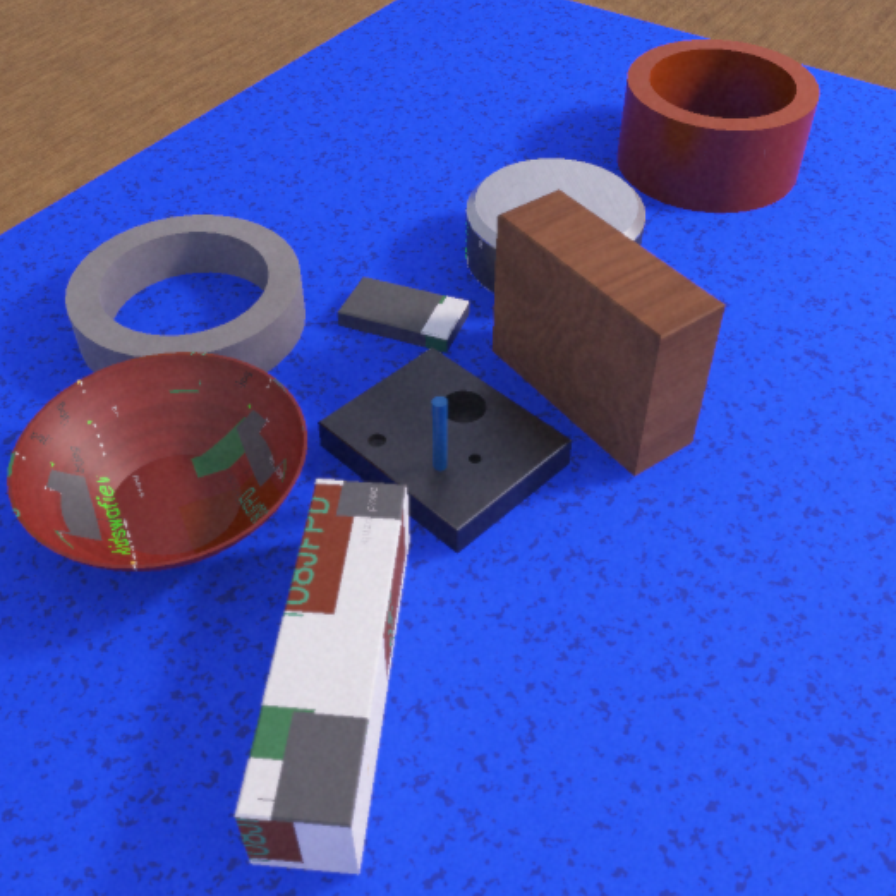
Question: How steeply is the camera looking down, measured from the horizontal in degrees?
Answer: 47°

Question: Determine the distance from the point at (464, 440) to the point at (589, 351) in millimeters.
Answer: 60 mm

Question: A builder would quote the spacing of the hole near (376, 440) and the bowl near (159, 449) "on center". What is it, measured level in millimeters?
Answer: 82 mm

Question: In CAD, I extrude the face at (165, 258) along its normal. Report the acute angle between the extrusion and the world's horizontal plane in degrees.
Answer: 0°

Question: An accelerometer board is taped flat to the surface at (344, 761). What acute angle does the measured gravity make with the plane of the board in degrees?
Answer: 90°

